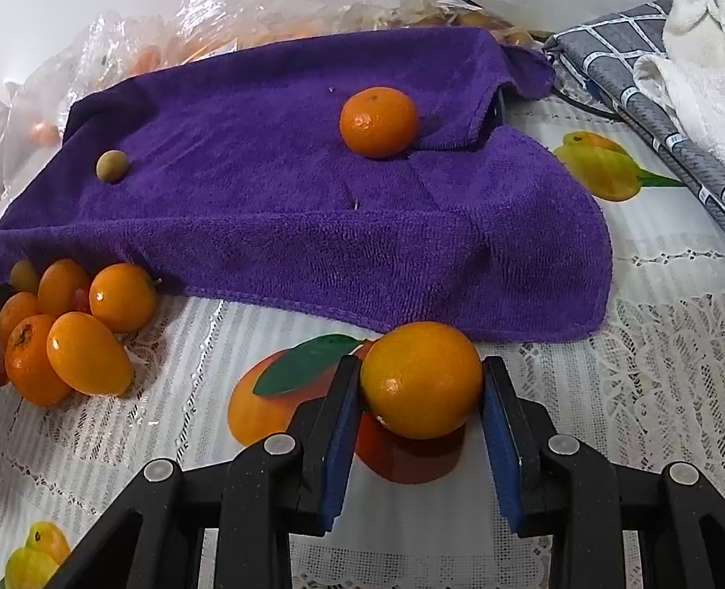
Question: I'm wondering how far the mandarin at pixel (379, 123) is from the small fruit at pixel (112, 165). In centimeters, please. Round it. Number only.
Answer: 20

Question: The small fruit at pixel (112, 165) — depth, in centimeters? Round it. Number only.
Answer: 24

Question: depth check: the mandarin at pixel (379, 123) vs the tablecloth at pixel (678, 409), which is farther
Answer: mandarin

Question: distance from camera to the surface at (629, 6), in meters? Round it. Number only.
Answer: 0.22

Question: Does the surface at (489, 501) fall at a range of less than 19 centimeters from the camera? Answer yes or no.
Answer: yes

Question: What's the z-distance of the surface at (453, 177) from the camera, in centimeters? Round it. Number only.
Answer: 18

